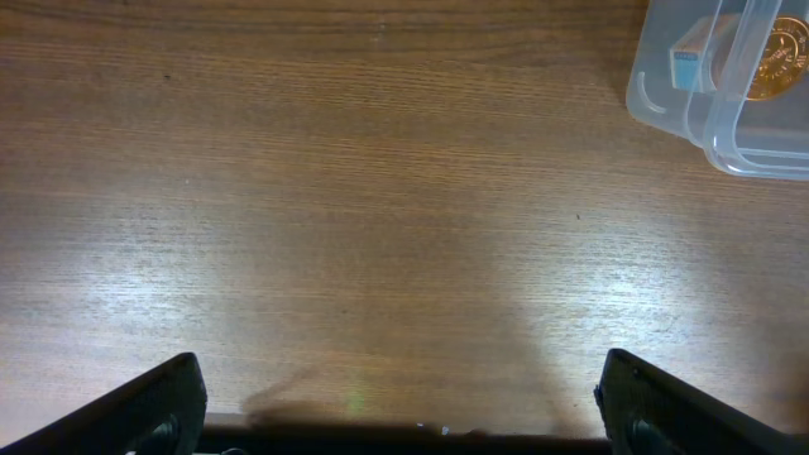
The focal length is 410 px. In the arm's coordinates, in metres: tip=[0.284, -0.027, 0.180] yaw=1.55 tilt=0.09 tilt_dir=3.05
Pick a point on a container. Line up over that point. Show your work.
Container: at (746, 52)
Spot straight below the gripper: (403, 176)
Error right in the picture ~ 0.135 m
Error up in the picture ~ 0.074 m
Picture right, in the arm's axes = (cos(yaw), sin(yaw)) = (cos(1.55), sin(1.55)) = (0.021, 1.000)
Picture up, in the arm's axes = (-sin(yaw), cos(yaw)) = (-1.000, 0.021)
Move = error right * picture right + error up * picture up = 0.135 * (0.021, 1.000) + 0.074 * (-1.000, 0.021) = (-0.071, 0.137) m
New position = tip + move = (0.284, -0.027) + (-0.071, 0.137) = (0.213, 0.110) m
Length of the move = sqrt((-0.071)**2 + 0.137**2) = 0.154 m
Lined up already (within 0.02 m)? 0.154 >= 0.02, so no
